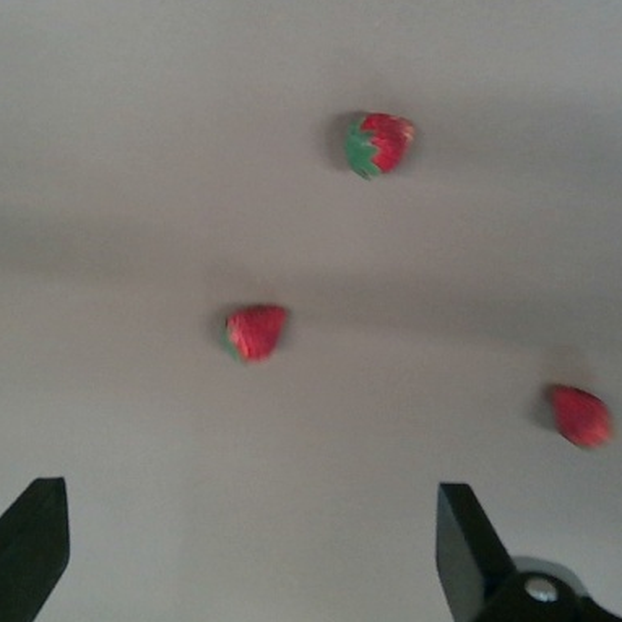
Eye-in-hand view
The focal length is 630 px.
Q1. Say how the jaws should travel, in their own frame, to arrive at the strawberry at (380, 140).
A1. 5.1 centimetres right, 10.3 centimetres up and 15.1 centimetres forward

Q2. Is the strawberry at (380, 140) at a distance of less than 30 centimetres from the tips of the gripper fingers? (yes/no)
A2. Yes

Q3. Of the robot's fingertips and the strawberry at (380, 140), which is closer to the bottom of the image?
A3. The robot's fingertips

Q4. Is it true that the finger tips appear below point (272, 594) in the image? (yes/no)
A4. No

